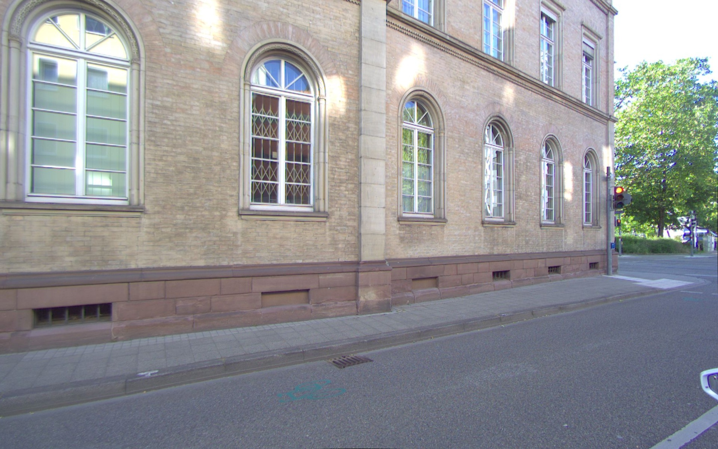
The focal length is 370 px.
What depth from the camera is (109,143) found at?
212 inches

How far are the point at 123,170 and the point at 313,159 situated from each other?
2925 millimetres

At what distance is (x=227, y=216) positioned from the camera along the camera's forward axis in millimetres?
5884

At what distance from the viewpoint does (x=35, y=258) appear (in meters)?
4.76

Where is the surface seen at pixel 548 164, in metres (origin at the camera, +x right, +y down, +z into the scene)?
(6.30, -2.04, 12.44)

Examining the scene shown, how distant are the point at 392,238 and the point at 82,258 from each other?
17.3 feet

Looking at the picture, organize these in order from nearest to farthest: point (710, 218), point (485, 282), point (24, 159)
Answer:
point (24, 159), point (485, 282), point (710, 218)

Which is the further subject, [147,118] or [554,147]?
[554,147]

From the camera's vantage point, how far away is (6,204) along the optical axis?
458cm

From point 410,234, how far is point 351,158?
7.28ft

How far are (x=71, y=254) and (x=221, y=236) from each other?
6.25 feet

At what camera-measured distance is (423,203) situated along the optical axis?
351 inches

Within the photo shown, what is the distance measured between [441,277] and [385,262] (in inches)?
76.8

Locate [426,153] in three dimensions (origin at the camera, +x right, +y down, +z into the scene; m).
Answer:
(1.58, -1.74, 9.00)

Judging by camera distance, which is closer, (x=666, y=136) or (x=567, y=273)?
(x=567, y=273)

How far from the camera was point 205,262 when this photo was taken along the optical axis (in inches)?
224

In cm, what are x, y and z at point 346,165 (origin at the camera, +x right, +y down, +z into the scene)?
(-28, -110, 684)

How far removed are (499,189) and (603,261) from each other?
687cm

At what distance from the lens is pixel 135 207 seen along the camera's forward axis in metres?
5.25

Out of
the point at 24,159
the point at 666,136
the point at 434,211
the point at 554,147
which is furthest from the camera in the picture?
the point at 666,136

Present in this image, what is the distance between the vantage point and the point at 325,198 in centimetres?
667

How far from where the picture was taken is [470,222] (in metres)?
9.45

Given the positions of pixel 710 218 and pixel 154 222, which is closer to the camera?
pixel 154 222
